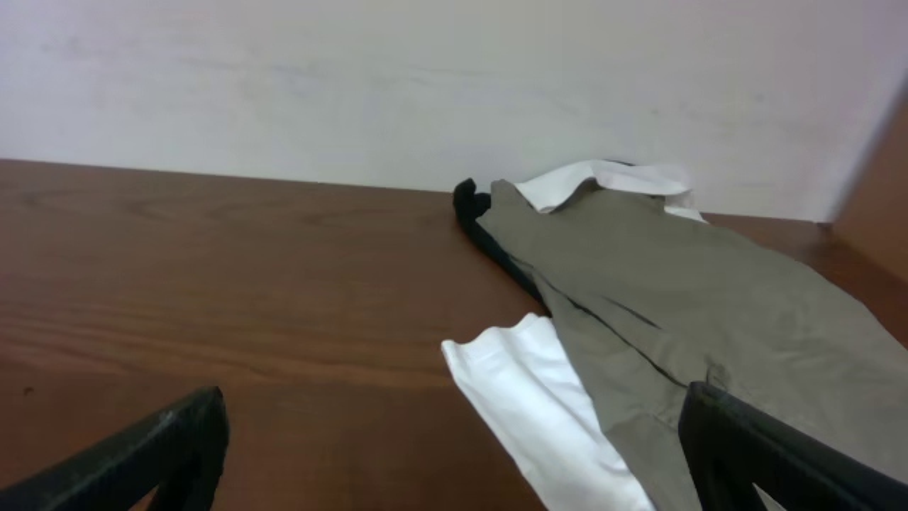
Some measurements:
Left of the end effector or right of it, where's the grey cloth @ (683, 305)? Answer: Easy: right.
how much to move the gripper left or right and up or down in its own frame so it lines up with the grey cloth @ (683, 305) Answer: Move 202 mm to the right and 137 mm down.
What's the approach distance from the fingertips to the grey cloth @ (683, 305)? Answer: About 275 mm along the axis.
